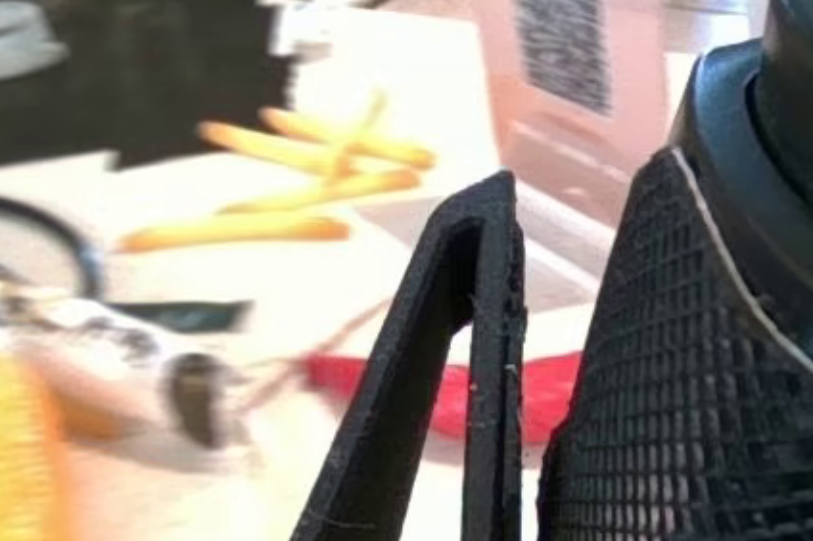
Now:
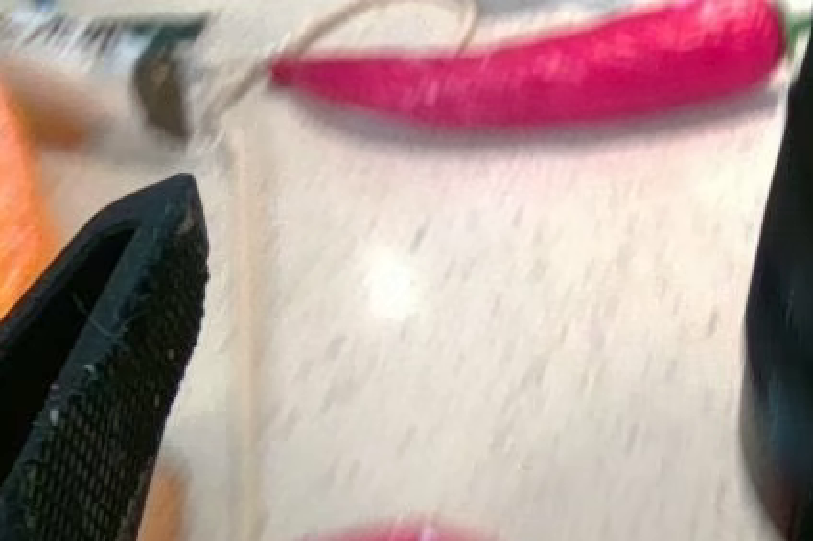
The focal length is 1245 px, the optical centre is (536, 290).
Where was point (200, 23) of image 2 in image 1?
[239, 310]
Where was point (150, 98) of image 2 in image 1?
[183, 404]
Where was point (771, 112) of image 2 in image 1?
hidden
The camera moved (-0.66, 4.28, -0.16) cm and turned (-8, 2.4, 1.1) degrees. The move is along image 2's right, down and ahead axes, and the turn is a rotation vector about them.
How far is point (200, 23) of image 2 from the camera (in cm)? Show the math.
Same point in image 1: (239, 310)
Lens distortion: small
Corrected for the turn = (239, 310) rotated by (8, -2.4, -1.1) degrees = (180, 141)
Shift in y = 141 − 23 = 118 px
Pixels from centre = 141 − 290 = -149 px
Depth = (focal length × move down − pixels from centre × move ahead) / shift = (1245 × 4.28 − (-149) × (-0.16)) / 118 = (5328.6 − 23.84) / 118 = 5304.76 / 118 = 45.0 cm
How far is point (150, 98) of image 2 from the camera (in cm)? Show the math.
Same point in image 1: (183, 404)
Lens distortion: small
Corrected for the turn = (183, 404) rotated by (8, -2.4, -1.1) degrees = (128, 237)
Shift in y = 237 − 98 = 139 px
Pixels from centre = 237 − 290 = -53 px
Depth = (focal length × move down − pixels from centre × move ahead) / shift = (1245 × 4.28 − (-53) × (-0.16)) / 139 = (5328.6 − 8.48) / 139 = 5320.12 / 139 = 38.3 cm
